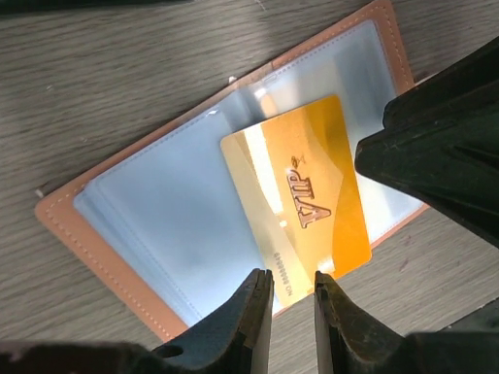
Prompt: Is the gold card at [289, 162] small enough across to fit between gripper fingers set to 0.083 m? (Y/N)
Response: Y.

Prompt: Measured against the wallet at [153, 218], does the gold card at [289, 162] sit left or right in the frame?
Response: Right.

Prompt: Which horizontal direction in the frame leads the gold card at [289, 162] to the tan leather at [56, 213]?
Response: Left.

